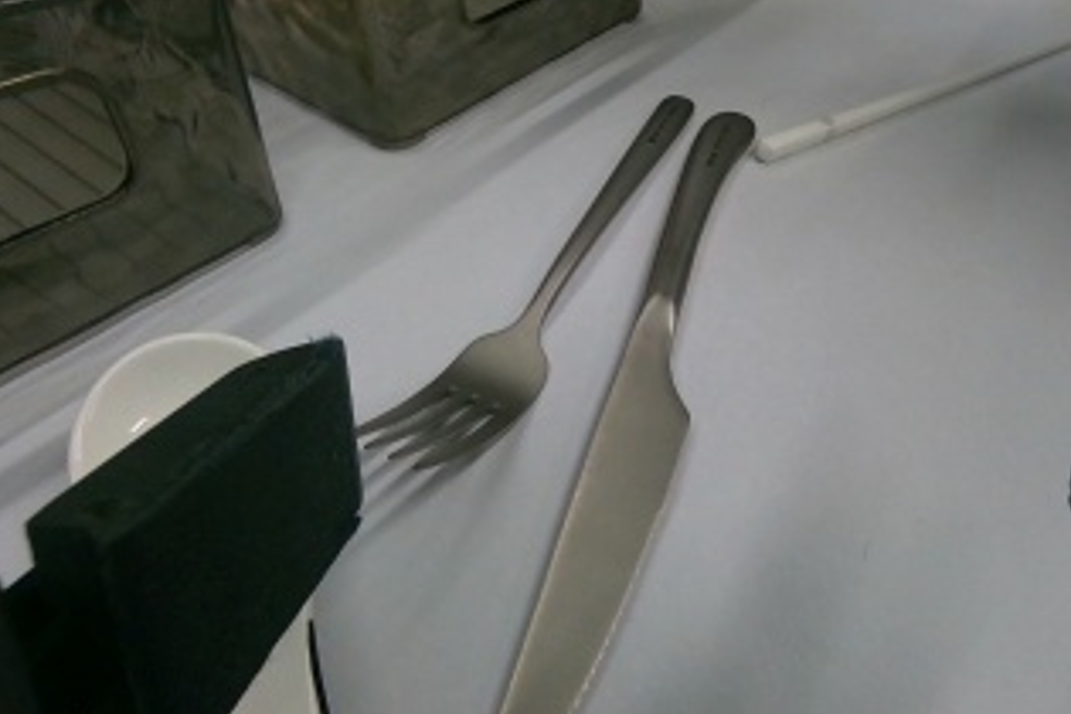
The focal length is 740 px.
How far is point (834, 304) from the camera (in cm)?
21.8
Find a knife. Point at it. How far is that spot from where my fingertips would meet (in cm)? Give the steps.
Where the fingertips would meet: at (712, 365), depth ≈ 11.4 cm
Knife: at (630, 457), depth ≈ 17.3 cm
Forward = object depth - fingertip depth = 17.3 - 11.4 = 5.9 cm
Right of the fingertips ≈ -1.4 cm
Down from the fingertips ≈ 2.5 cm
Total distance = sqrt(forward^2 + right^2 + down^2) = sqrt(5.9^2 + (-1.4)^2 + 2.5^2) = 6.6 cm
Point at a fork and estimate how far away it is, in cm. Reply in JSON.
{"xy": [450, 419], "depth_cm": 17.4}
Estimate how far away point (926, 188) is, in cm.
26.4
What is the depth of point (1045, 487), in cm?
18.2
